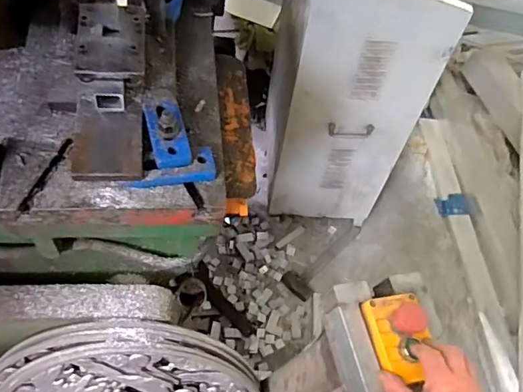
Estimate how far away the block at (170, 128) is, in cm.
71.7
